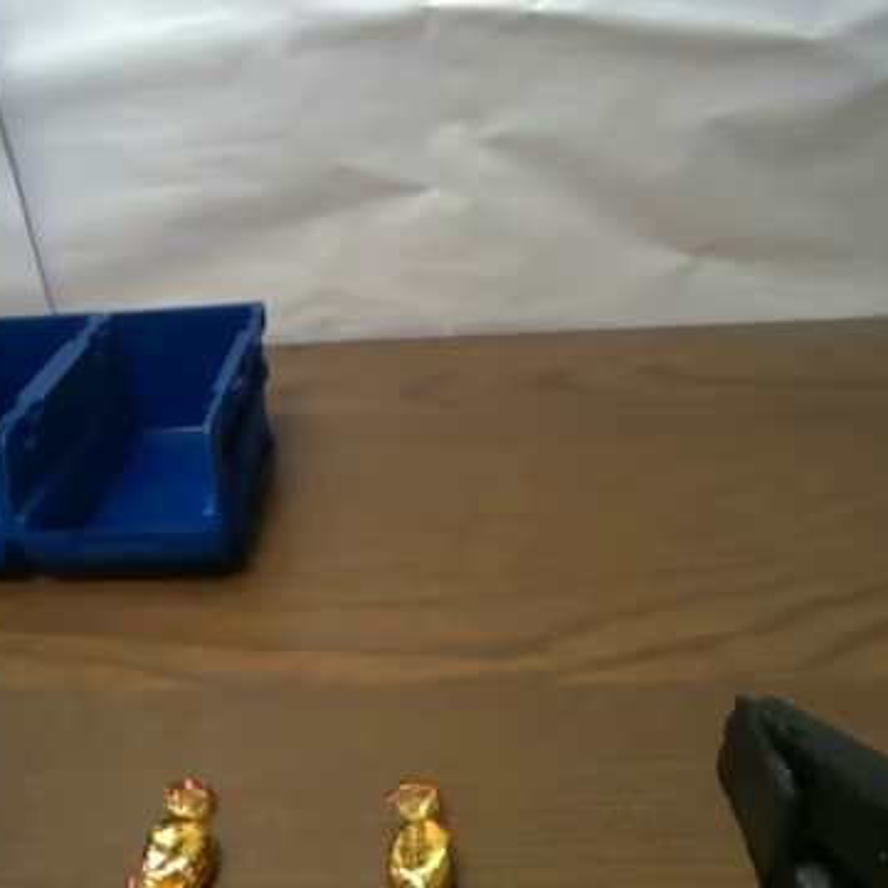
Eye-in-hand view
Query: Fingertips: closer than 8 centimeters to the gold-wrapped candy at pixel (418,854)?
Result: no
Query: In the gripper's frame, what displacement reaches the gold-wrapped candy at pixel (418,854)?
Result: 1.7 centimeters right; 15.2 centimeters down; 8.6 centimeters forward
